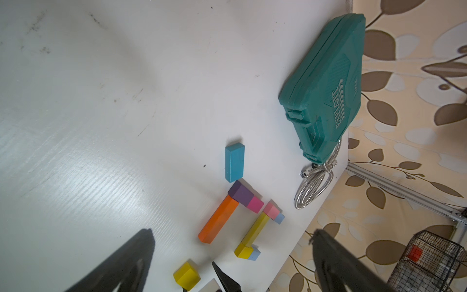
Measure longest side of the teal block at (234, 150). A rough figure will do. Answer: About 6 cm
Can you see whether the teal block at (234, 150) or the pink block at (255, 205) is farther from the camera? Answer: The pink block
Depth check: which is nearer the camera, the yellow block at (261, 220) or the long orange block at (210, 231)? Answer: The long orange block
